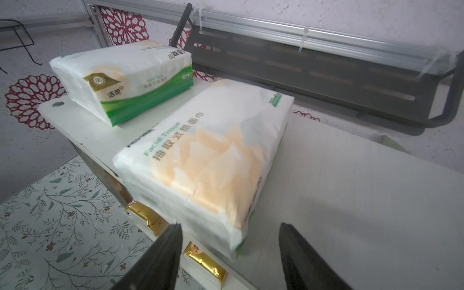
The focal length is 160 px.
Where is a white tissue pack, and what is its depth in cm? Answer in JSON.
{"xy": [118, 80], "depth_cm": 17.0}
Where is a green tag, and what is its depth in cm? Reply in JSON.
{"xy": [274, 101], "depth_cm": 15.3}
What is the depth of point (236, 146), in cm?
10.7
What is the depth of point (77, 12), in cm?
52.6
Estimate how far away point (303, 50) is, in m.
0.322
